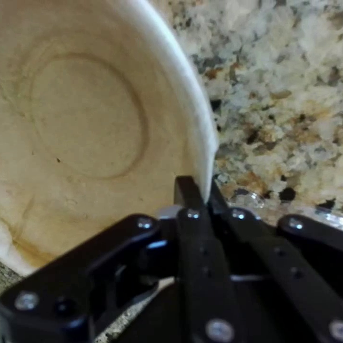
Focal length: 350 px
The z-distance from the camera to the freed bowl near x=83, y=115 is 8.8 in.
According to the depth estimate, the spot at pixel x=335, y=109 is 7.7 in from the camera.
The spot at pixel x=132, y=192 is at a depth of 9.1 in.
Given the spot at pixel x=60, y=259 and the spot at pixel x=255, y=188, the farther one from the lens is the spot at pixel x=255, y=188.
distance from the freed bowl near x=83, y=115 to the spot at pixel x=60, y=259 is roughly 5.6 in
